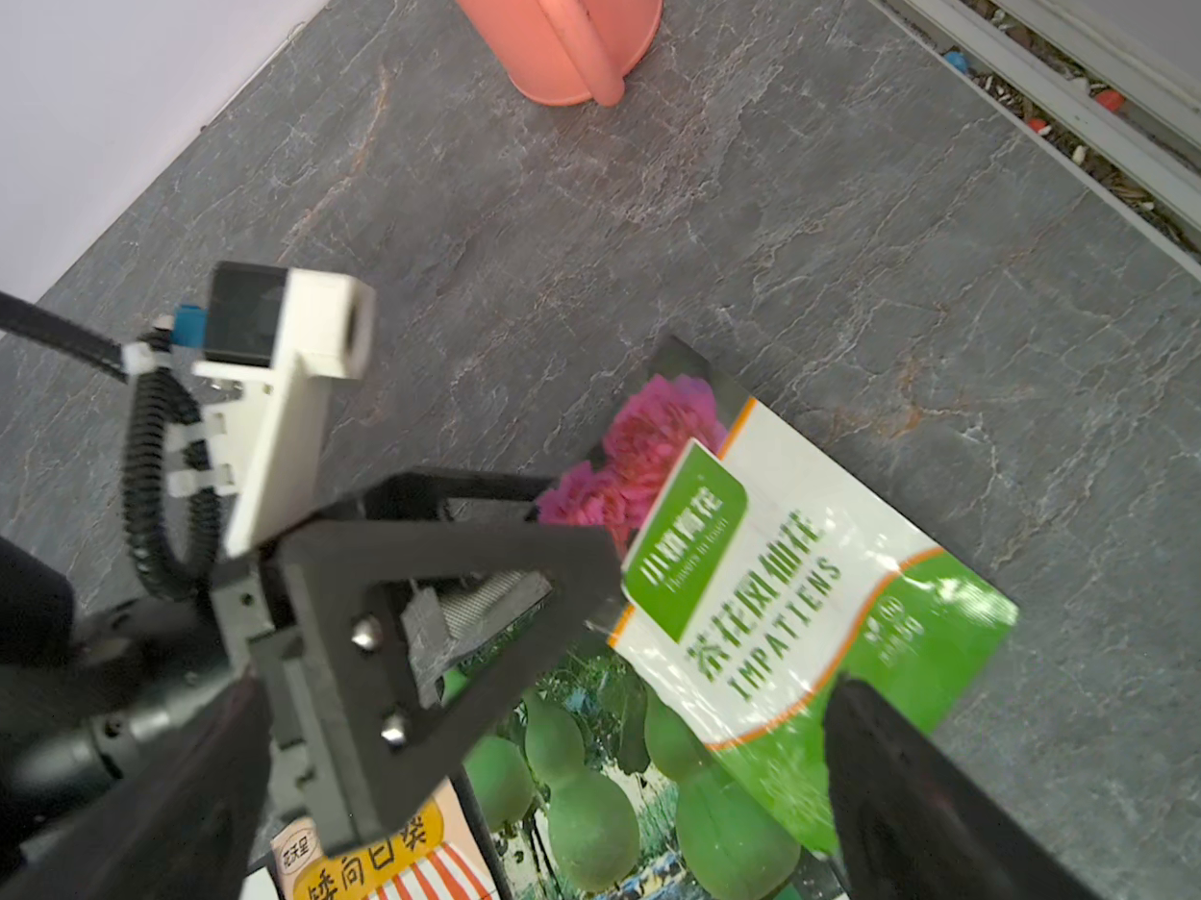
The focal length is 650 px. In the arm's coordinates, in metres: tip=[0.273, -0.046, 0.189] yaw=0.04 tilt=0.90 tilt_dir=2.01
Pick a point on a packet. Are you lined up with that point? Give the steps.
Packet: at (788, 589)
Spot straight below the gripper: (751, 652)
Gap right in the image ≈ 0.018 m
Gap up in the image ≈ 0.020 m
Image right, in the arm's axes = (cos(yaw), sin(yaw)) = (cos(0.04), sin(0.04)) = (0.999, 0.040)
Image up, in the arm's axes = (-sin(yaw), cos(yaw)) = (-0.040, 0.999)
Move = gap right × image right + gap up × image up = 0.018 × (0.999, 0.040) + 0.020 × (-0.040, 0.999) = (0.017, 0.021) m
Target = tip + move = (0.273, -0.046) + (0.017, 0.021) = (0.290, -0.025) m
Length of the move = √(0.017² + 0.021²) = 0.027 m
Lined up (within 0.02 m)? 0.027 ≥ 0.02, so no
